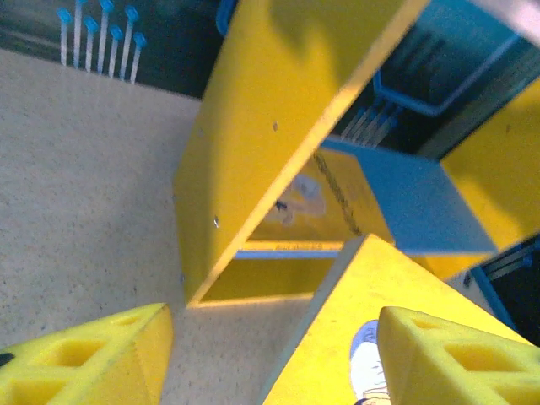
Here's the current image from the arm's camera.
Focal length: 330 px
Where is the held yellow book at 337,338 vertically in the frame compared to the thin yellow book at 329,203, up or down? down
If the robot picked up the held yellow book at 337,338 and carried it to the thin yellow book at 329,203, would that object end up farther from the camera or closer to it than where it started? farther
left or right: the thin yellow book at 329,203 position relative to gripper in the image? right
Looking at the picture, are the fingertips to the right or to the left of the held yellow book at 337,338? left
